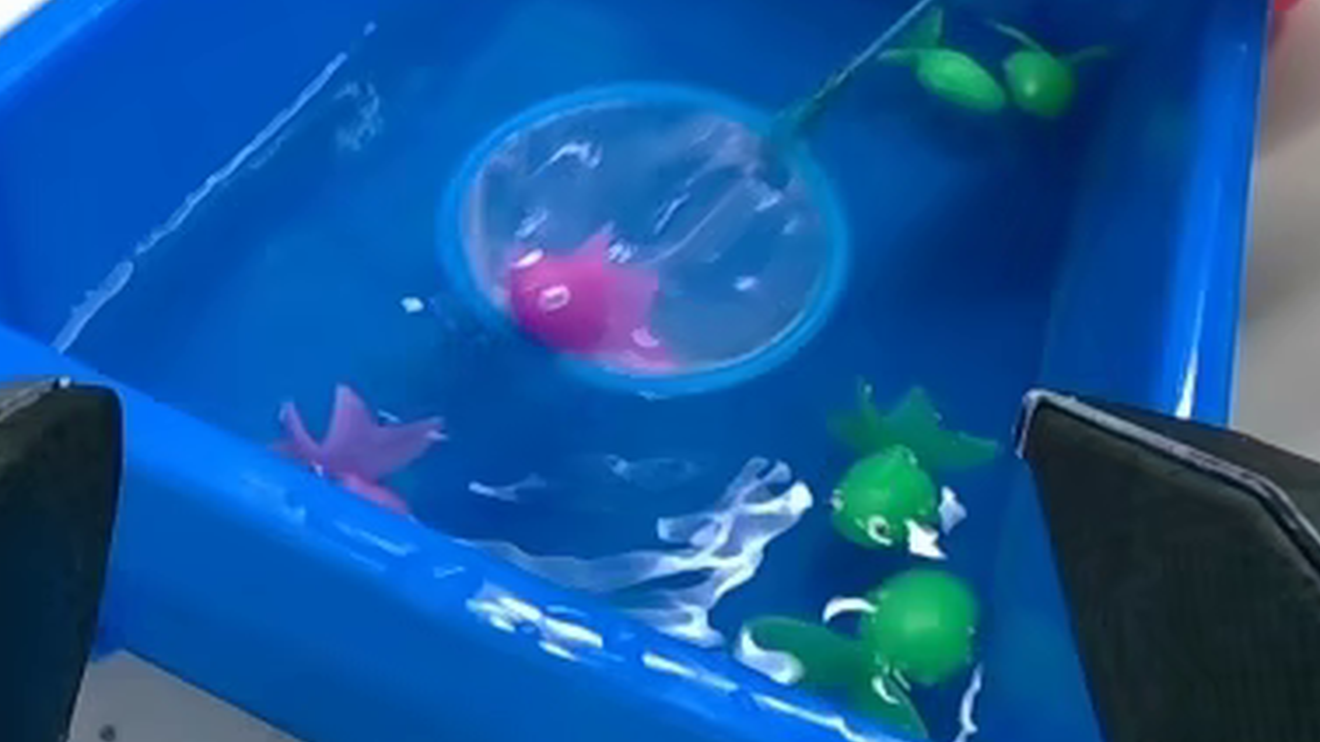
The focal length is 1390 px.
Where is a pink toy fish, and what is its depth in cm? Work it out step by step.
Pixel: (582, 302)
Edge pixels: (513, 313), (655, 294)
Size in pixels = sqrt((655 - 513)**2 + (313 - 294)**2) = 143 px
Physical size ~ 3.0 cm
Depth = focal length * physical size / size in pixels = 1390 * 3.0 / 143 = 29.2 cm
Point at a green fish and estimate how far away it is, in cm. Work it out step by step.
Pixel: (908, 425)
Edge pixels: (852, 411), (994, 446)
Size in pixels = sqrt((994 - 852)**2 + (446 - 411)**2) = 146 px
Physical size ~ 2.8 cm
Depth = focal length * physical size / size in pixels = 1390 * 2.8 / 146 = 26.7 cm
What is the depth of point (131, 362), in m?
0.253
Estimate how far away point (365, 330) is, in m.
0.270
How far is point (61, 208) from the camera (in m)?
0.228
